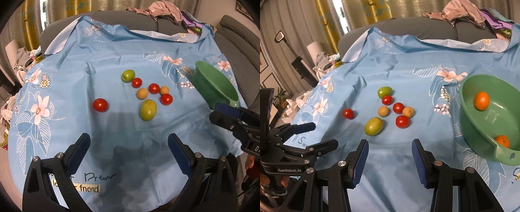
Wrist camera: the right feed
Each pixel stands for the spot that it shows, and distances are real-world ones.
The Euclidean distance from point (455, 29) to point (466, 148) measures 61.4 cm.
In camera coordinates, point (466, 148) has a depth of 16.8 cm.
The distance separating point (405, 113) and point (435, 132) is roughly 8.1 cm.
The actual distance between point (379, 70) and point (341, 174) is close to 39.6 cm.
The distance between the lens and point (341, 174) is 5.9 cm.
